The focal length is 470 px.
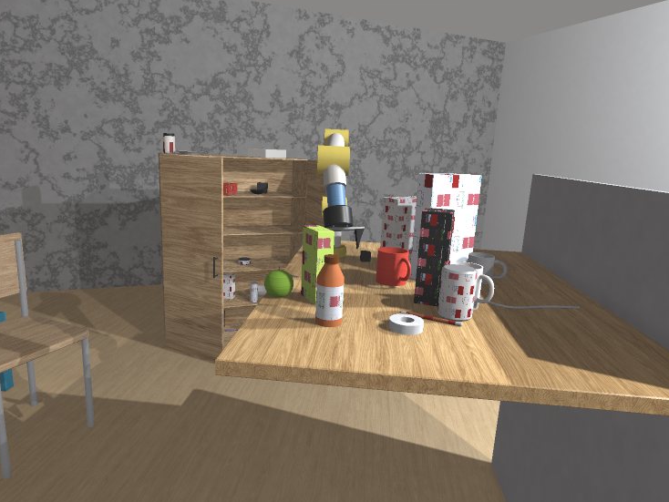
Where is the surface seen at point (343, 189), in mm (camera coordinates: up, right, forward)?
(151, 22, 1154)

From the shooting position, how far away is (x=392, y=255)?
4.022 ft

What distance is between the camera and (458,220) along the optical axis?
132.6 cm

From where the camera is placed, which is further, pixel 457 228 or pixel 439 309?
pixel 457 228

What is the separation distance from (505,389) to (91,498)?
163.5 centimetres

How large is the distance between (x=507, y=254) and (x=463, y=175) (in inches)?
21.95

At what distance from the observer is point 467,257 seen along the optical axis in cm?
138.2

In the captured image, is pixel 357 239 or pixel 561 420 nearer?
pixel 357 239

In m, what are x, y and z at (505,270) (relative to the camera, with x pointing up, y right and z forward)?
(-0.053, 0.473, 1.294)

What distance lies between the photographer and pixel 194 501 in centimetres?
168.7

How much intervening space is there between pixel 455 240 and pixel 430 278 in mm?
292

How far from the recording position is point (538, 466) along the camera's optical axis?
1.49 m

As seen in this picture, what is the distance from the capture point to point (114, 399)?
7.621 ft

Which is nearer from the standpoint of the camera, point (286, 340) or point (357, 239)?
point (286, 340)

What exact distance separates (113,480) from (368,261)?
4.293 ft

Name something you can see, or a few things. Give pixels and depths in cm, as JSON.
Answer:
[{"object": "mug", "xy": [393, 266], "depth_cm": 123.2}, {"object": "pen", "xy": [434, 319], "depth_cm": 99.3}, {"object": "bottle", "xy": [329, 293], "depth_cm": 91.6}, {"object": "box", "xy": [433, 253], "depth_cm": 107.3}]

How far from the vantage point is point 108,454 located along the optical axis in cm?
191.5

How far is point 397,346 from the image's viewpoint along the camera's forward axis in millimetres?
855
